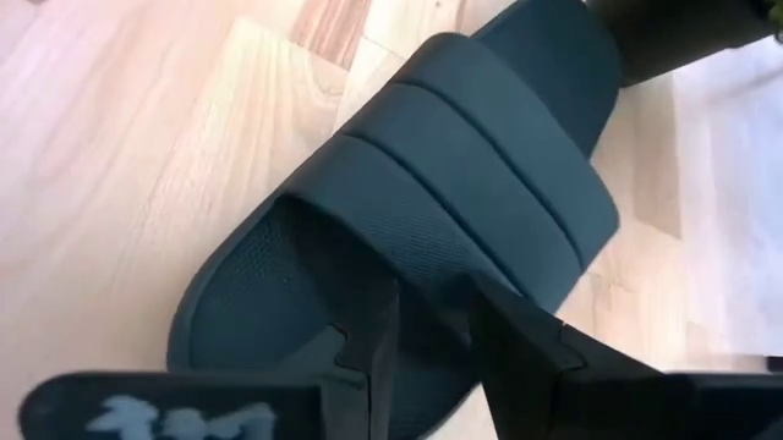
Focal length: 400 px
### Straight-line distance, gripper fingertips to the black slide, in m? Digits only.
0.029

